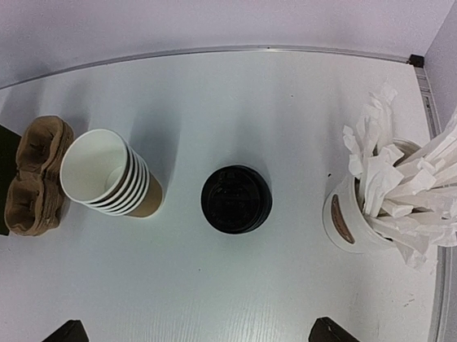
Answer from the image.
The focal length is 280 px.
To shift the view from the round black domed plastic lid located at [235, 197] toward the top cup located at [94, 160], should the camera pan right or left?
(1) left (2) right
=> 1
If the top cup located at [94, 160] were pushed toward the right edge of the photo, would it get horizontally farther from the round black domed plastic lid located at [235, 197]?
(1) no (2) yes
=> 1
